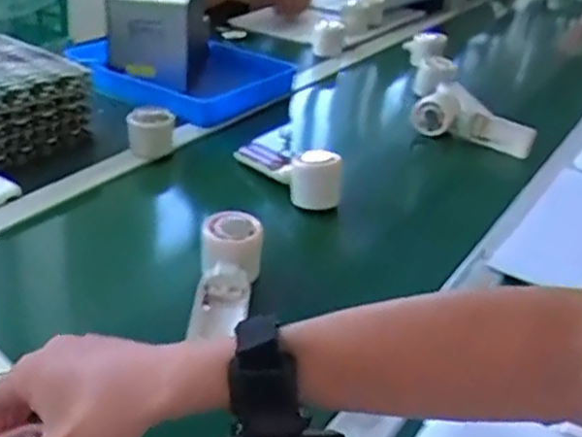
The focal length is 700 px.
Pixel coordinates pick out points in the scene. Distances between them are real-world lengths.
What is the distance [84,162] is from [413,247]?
1.924 ft

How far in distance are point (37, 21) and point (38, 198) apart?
6.012 feet

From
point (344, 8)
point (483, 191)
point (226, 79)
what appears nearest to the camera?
point (483, 191)

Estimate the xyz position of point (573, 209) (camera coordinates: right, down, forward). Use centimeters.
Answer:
(35.0, -1.2, 89.4)

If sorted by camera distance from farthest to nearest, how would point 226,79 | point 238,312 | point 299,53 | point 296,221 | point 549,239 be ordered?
point 299,53 > point 226,79 > point 549,239 > point 296,221 > point 238,312

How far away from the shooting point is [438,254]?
3.920 ft

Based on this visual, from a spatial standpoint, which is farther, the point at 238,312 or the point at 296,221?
the point at 296,221

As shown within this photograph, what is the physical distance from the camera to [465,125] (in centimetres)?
105.5

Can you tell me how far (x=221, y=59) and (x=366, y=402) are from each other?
918mm

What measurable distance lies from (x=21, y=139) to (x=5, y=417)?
0.505m

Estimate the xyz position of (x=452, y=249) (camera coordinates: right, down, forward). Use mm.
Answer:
(263, 50, 1163)

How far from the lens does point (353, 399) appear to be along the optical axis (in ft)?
1.230

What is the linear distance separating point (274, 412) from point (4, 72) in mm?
663

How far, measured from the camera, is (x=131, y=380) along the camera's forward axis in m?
0.373

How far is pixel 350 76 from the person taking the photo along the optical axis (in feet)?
4.936

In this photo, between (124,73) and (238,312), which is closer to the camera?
(238,312)

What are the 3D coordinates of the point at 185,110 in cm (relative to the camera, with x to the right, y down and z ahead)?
(-15.2, -15.7, 100.1)

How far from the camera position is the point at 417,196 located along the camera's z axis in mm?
1140

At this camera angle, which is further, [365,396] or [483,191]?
[483,191]

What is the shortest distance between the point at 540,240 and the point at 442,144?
211 mm

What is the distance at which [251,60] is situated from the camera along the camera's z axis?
116.8cm

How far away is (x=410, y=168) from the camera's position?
3.653ft

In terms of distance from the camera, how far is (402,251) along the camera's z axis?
49.39 inches
